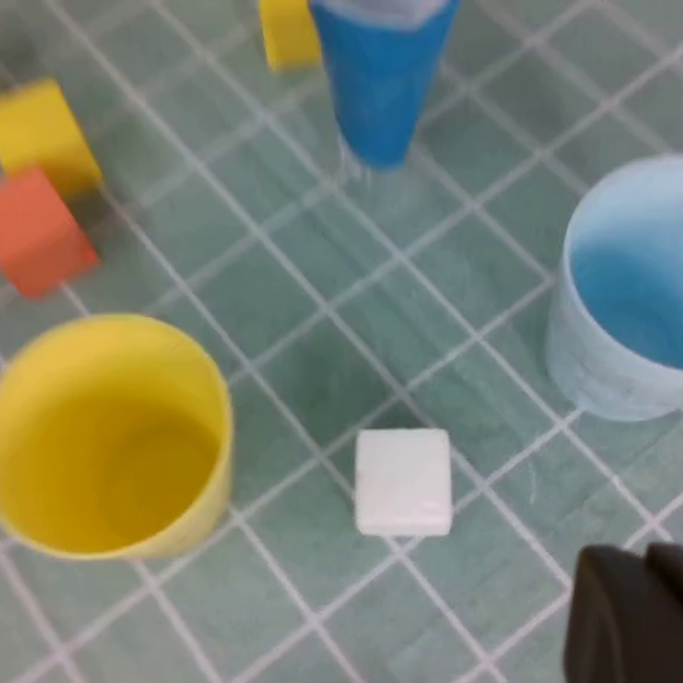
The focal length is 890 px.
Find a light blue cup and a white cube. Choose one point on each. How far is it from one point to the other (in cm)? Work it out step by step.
Light blue cup: pixel (654, 307), depth: about 35.7 cm
White cube: pixel (401, 463), depth: about 32.1 cm
Offset across the image: about 12.1 cm
Depth offset = 35.7 - 32.1 = 3.6 cm
Total distance = sqrt(offset across the image^2 + depth offset^2) = sqrt(12.1^2 + 3.6^2) = 12.6 cm
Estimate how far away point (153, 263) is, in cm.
39.1
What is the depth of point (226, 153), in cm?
41.0
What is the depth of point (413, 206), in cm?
39.3
